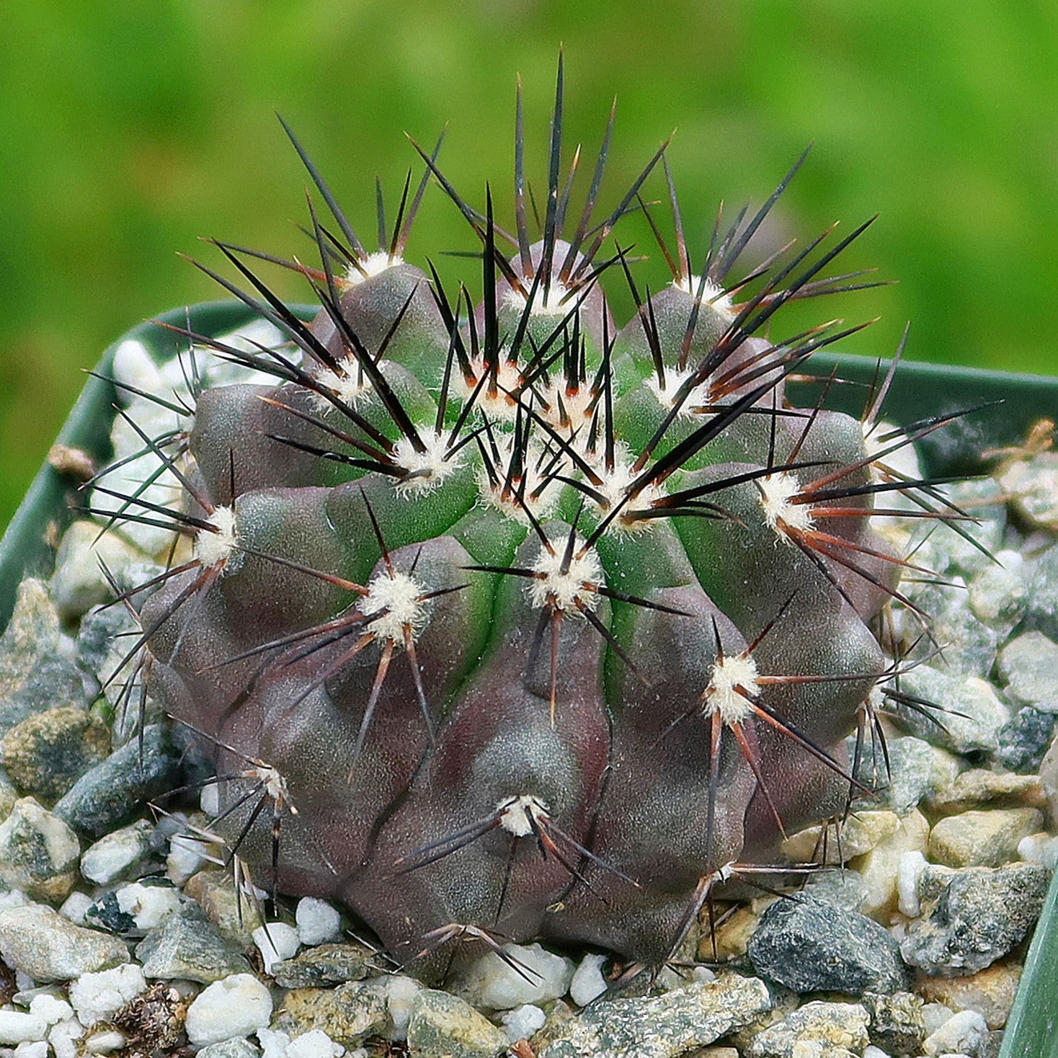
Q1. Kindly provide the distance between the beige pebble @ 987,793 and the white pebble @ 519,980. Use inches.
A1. 1.6 in

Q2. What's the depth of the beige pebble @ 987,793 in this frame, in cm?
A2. 17.6 cm

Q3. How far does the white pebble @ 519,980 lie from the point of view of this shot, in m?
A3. 0.159 m

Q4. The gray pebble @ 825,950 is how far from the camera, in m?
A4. 0.158 m

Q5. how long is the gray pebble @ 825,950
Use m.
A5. 0.011 m

